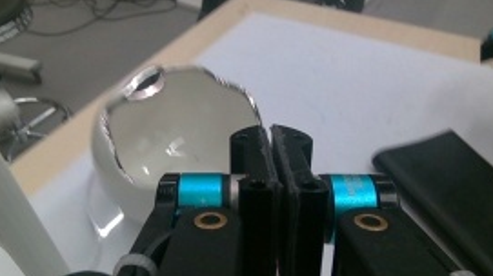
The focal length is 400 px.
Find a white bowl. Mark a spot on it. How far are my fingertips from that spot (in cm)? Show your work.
Where the fingertips would meet: pixel (266, 182), depth ~ 11.4 cm
White bowl: pixel (171, 115), depth ~ 32.5 cm
Ahead = object depth - fingertip depth = 32.5 - 11.4 = 21.1 cm
Right of the fingertips ~ -6.0 cm
Down from the fingertips ~ -4.1 cm
Distance = sqrt(ahead**2 + right**2 + down**2) = sqrt(21.1**2 + (-6.0)**2 + (-4.1)**2) = 22.3 cm
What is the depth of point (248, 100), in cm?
32.0
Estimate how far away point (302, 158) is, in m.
0.10
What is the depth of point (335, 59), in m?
0.54
